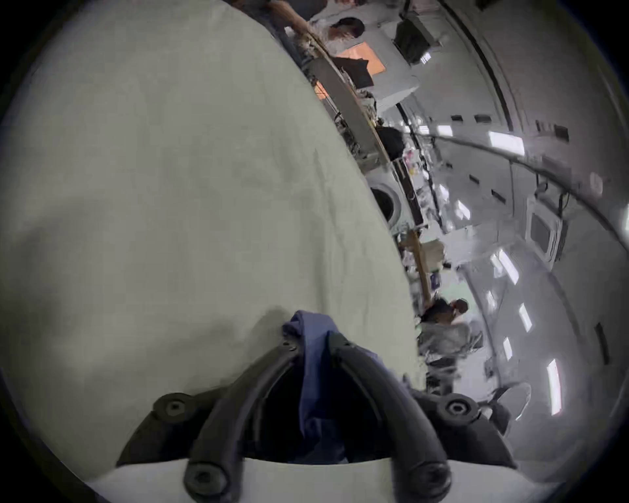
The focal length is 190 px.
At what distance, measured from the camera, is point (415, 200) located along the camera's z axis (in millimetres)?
1275

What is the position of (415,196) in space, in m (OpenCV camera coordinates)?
(0.770, -0.429, 1.255)

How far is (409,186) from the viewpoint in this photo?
122.4 cm

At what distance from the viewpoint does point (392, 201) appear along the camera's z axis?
1.335 metres

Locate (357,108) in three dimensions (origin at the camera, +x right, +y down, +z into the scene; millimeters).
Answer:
(248, -836, 857)

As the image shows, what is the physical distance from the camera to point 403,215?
4.491 ft

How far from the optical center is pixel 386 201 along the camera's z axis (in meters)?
1.351

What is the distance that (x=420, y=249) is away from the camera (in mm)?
1519

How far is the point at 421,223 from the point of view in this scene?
137.7 centimetres

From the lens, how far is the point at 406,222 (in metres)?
1.397

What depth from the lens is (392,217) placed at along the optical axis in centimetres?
141.0
